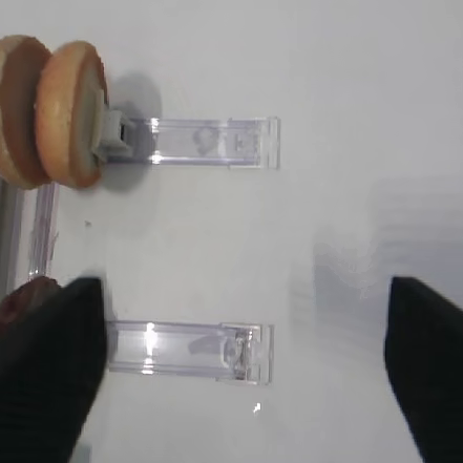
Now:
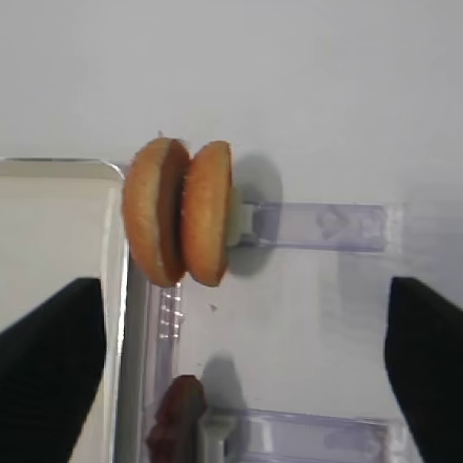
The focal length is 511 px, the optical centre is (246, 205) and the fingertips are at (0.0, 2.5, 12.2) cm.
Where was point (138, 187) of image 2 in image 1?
out of view
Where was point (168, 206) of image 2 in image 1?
[20, 100]
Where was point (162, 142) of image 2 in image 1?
[17, 37]
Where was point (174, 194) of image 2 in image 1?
[29, 89]
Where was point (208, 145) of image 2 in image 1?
[68, 43]
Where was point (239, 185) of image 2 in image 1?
[118, 102]
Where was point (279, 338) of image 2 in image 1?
[151, 251]
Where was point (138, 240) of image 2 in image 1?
out of view
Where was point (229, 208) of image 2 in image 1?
[89, 108]
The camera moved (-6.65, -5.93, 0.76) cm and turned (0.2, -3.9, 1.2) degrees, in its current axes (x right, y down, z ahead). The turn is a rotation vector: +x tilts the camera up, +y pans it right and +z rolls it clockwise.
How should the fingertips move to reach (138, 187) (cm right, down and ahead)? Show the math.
Same point in image 1: out of view, so can't triangulate
Estimated depth: about 28.3 cm
Right of the camera = (x - centre x) * depth / focal length = (138 - 246) * 28.3 / 511 = -6.0 cm
Down from the camera = (y - centre y) * depth / focal length = (187 - 205) * 28.3 / 511 = -1.0 cm
Offset = (right, down, depth) - fingertips = (-6.0, -1.0, 28.3) - (0.0, 2.5, 12.2) = (-6.0, -3.5, 16.1) cm
Between the fingers? no
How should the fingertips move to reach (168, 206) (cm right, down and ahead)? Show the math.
Same point in image 1: (20, 100)
Lens distortion: small
Without the rotation = (20, 100) rotated by (-0.2, 3.9, -1.2) degrees = (59, 109)
Shift in x = 59 - 168 = -109 px
Pixels from centre = 59 - 246 = -187 px
Depth = (focal length * move right - pixels from centre * move ahead) / shift = (511 * (-6.65) - (-187) * 0.76) / (-109) = (-3398.15 - (-142.12)) / (-109) = -3256.03 / (-109) = 29.9 cm
Right of the camera = (x - centre x) * depth / focal length = (168 - 246) * 29.9 / 511 = -4.6 cm
Down from the camera = (y - centre y) * depth / focal length = (206 - 205) * 29.9 / 511 = 0.1 cm
Offset = (right, down, depth) - fingertips = (-4.6, 0.1, 29.9) - (0.0, 2.5, 12.2) = (-4.6, -2.4, 17.7) cm
Between the fingers? no
